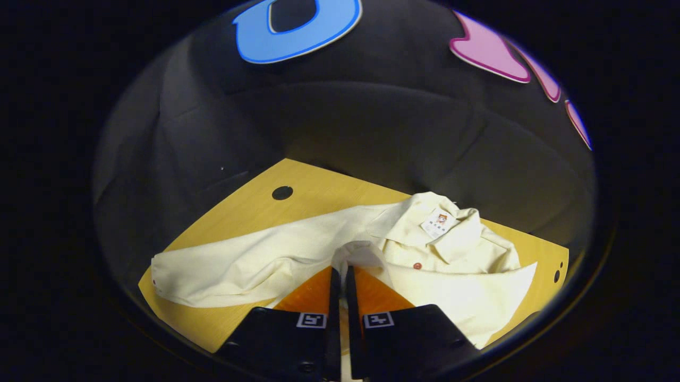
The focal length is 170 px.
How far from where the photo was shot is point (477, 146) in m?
0.19

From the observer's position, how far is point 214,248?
0.25 metres

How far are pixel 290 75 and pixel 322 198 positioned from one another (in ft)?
1.03

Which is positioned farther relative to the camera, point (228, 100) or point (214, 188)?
point (214, 188)

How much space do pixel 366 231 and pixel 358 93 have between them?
269mm

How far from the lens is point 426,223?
29.0 cm

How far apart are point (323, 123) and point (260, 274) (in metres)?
0.34

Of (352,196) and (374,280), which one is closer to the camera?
(374,280)

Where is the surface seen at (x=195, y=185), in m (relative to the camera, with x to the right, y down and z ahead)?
(-0.635, -0.049, 0.535)

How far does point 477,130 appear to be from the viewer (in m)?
0.17

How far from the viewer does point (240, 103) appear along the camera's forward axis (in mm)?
311

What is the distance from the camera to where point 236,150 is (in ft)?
1.47

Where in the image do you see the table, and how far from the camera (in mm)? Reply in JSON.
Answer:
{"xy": [255, 212], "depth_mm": 348}

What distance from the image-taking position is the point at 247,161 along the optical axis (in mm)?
491

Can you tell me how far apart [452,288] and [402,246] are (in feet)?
0.41

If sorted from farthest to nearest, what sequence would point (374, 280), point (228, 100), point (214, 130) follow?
point (214, 130) → point (228, 100) → point (374, 280)

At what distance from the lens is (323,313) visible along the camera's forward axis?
7.1cm

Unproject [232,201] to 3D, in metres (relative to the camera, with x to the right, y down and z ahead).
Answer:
(-0.280, 0.019, 0.376)
